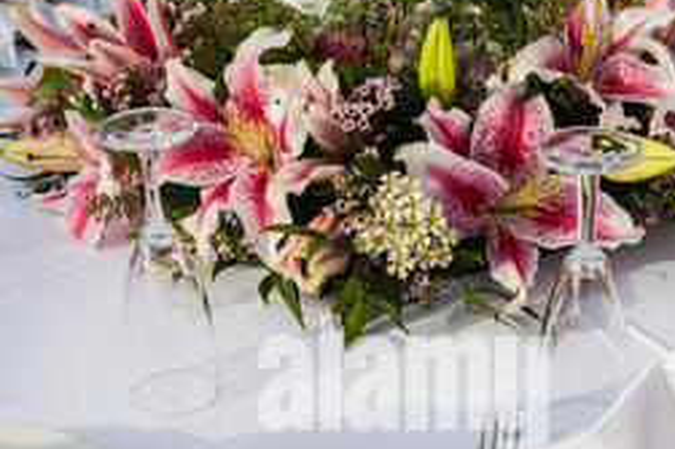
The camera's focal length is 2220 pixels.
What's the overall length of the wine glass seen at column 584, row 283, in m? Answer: 0.18
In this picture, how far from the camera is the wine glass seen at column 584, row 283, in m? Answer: 1.37
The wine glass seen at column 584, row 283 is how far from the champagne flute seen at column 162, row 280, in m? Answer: 0.26
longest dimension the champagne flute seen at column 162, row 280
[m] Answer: 0.18
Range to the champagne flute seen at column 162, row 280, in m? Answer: 1.31
